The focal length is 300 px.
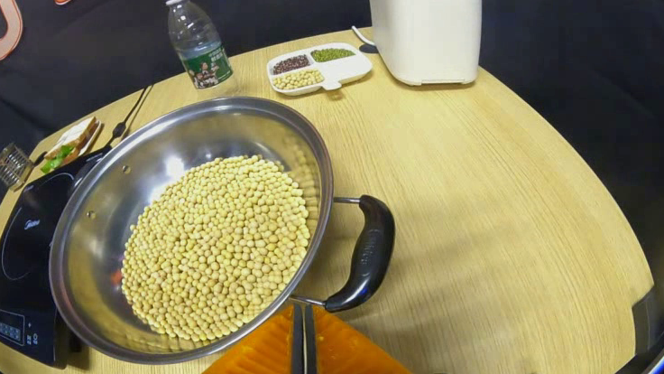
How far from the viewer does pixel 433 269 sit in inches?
7.72

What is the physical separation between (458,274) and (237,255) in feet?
0.553

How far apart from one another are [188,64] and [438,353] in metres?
0.426

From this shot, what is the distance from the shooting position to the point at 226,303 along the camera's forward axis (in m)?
0.182

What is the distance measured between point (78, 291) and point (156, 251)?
3.63 inches

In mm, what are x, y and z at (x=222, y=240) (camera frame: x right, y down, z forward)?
(-89, 51, 221)

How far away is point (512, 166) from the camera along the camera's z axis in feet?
0.818

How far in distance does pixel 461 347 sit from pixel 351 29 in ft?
2.332

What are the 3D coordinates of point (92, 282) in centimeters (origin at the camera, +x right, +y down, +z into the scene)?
(-21.6, 10.1, 18.2)

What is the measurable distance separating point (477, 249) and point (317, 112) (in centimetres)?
26.0

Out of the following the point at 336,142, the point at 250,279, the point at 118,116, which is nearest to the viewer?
the point at 250,279

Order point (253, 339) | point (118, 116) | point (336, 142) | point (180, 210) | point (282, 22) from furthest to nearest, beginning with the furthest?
1. point (282, 22)
2. point (118, 116)
3. point (336, 142)
4. point (180, 210)
5. point (253, 339)

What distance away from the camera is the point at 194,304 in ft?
0.601

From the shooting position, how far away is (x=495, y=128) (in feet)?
0.946

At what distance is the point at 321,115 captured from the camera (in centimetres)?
34.9

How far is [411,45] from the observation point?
30.3 centimetres

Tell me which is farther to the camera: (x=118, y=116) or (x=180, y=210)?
(x=118, y=116)

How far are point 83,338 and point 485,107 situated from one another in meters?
0.477

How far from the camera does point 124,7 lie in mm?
391

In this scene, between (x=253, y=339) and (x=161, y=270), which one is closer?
(x=253, y=339)

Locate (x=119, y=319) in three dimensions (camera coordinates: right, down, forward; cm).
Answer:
(-17.0, 12.5, 16.4)

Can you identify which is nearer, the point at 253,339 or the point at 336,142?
the point at 253,339

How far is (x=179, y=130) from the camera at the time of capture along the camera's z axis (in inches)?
10.63
